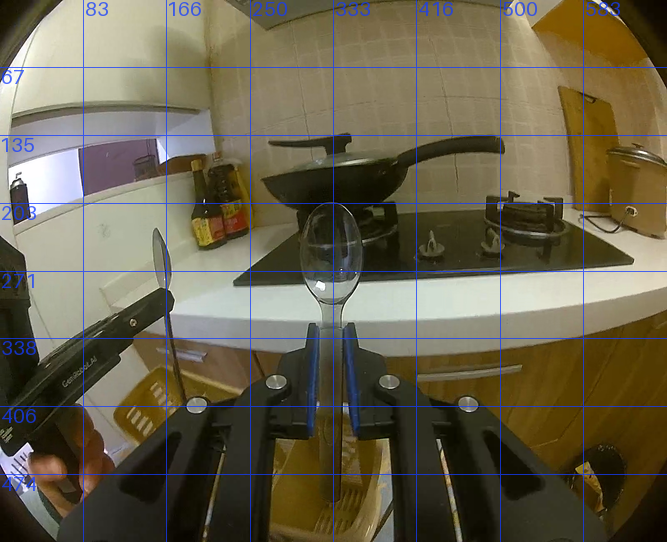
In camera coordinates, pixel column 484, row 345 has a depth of 24 cm.
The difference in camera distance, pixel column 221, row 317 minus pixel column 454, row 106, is -29 cm.
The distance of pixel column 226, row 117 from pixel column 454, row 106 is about 80 cm.
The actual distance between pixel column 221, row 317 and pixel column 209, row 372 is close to 17 cm.
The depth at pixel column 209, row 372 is 40 cm.
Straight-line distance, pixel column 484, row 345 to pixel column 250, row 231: 80 cm.
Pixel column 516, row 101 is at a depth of 52 cm.
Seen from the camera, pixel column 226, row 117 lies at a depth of 78 cm.
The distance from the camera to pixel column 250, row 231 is 86 cm.
